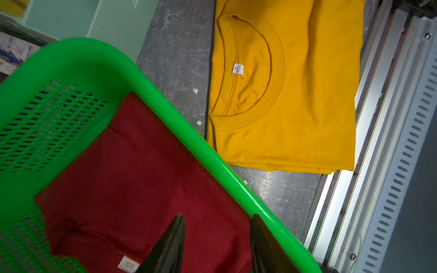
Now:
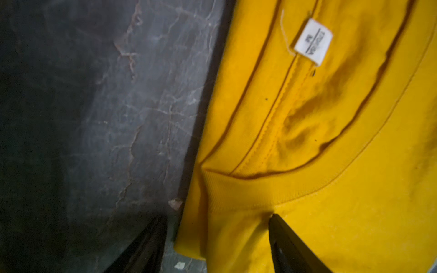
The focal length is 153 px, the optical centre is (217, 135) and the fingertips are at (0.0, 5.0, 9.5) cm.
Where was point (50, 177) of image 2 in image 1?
[155, 79]
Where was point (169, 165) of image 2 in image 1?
[192, 74]
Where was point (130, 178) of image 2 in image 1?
[179, 79]
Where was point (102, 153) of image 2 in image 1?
[171, 70]
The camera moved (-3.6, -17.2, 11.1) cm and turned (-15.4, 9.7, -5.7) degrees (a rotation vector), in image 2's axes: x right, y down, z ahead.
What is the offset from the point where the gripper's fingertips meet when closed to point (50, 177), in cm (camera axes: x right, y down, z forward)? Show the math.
In image 1: (155, 79)
Lens distortion: small, but non-square pixels can throw off triangulation
Depth by eye ≈ 7.9 cm
Right of the camera = (x - centre x) × depth / focal length = (50 - 217) × 7.9 / 153 = -8.6 cm
Down from the camera = (y - centre y) × depth / focal length = (177 - 135) × 7.9 / 153 = 2.2 cm
Offset = (right, down, depth) - fingertips = (-8.6, 2.2, 7.9) - (0.0, 5.0, 9.5) = (-8.6, -2.8, -1.6) cm
If I closed now, would that point be between the fingertips? no
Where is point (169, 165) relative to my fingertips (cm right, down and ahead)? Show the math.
In image 1: (192, 74)
Lens distortion: small, but non-square pixels can throw off triangulation
Depth by eye ≈ 8.9 cm
Right of the camera = (x - centre x) × depth / focal length = (169 - 217) × 8.9 / 153 = -2.8 cm
Down from the camera = (y - centre y) × depth / focal length = (165 - 135) × 8.9 / 153 = 1.7 cm
Offset = (right, down, depth) - fingertips = (-2.8, 1.7, 8.9) - (0.0, 5.0, 9.5) = (-2.8, -3.3, -0.6) cm
If I closed now, would that point be between the fingertips? no
